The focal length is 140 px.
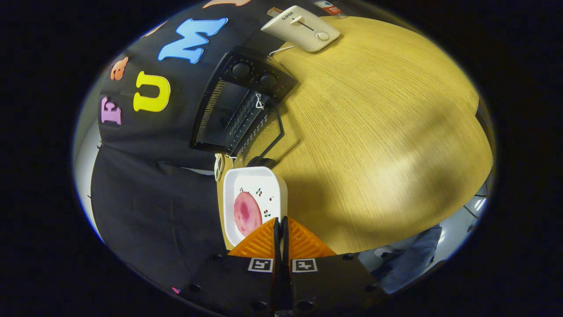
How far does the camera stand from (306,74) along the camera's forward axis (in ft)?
0.904

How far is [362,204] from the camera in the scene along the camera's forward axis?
0.166m

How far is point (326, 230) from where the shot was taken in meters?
0.200

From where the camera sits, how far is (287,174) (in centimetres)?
29.2

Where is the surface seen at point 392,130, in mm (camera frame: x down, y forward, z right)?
(-47, 145, 142)

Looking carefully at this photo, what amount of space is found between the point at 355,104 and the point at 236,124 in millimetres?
328

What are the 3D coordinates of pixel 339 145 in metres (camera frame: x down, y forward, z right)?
(-0.026, 0.209, 0.084)

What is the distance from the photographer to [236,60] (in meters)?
0.192

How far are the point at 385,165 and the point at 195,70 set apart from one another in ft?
2.803

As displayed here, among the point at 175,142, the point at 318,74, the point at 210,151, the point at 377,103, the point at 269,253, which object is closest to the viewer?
the point at 269,253

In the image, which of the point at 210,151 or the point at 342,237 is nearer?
the point at 342,237

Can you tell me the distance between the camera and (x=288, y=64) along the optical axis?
340 millimetres

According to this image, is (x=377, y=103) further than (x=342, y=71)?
No

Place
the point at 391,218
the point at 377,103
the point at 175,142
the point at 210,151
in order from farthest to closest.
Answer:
the point at 175,142, the point at 210,151, the point at 377,103, the point at 391,218

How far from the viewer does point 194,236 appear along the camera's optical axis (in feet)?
1.723

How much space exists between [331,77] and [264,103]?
16.2cm

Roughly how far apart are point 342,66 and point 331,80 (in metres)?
0.048

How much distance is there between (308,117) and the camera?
0.866 ft

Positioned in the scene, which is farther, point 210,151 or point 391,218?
point 210,151

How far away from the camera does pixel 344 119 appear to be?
0.205 metres

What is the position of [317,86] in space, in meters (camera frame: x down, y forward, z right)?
(-0.175, 0.250, 0.067)

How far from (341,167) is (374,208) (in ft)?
0.286

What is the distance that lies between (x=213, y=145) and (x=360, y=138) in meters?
0.410
